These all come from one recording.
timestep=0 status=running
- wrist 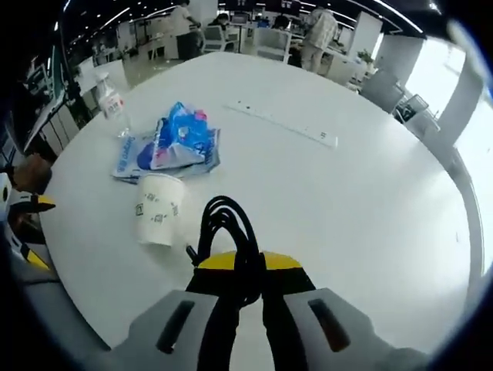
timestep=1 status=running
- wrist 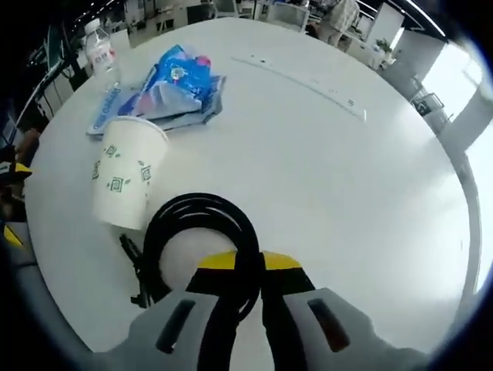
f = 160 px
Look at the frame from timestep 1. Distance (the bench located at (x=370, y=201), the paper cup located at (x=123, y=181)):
262 millimeters.
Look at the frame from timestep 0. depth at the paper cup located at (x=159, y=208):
165 millimeters.
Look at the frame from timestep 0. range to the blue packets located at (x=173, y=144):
215 millimeters.
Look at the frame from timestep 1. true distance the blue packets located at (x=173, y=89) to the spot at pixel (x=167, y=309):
186 millimeters.
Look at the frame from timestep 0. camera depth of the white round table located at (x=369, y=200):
267 millimeters.
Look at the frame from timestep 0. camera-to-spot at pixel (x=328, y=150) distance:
327 millimeters.
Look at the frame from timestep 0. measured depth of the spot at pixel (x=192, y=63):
598 millimeters.
